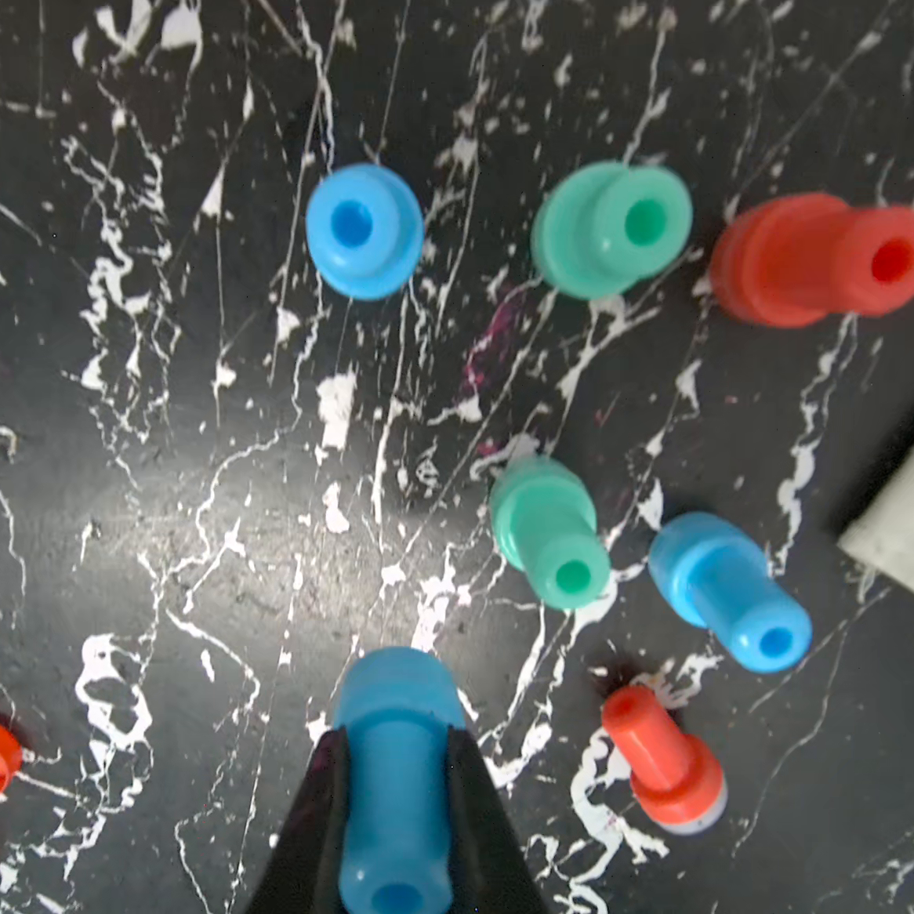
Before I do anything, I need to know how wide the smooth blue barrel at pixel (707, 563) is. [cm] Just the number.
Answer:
2.4
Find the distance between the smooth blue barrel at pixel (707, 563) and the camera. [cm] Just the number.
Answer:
13.5
